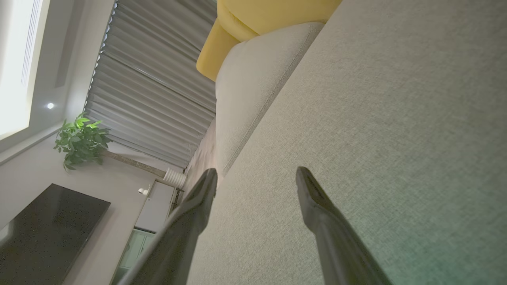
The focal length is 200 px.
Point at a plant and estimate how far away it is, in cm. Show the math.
Location: (79, 141)
Edges: (71, 169), (91, 121)
Span in pixels = √((91 - 71)² + (169 - 121)²) = 52 px
Physical span ≈ 77.1 cm
Distance = focal length × physical span / span in pixels = 200 × 77.1 / 52 = 296.5 cm
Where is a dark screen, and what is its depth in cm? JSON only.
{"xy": [43, 234], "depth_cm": 189.7}
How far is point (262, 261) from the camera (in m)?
0.203
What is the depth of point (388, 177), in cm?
13.3
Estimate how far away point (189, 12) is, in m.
2.951
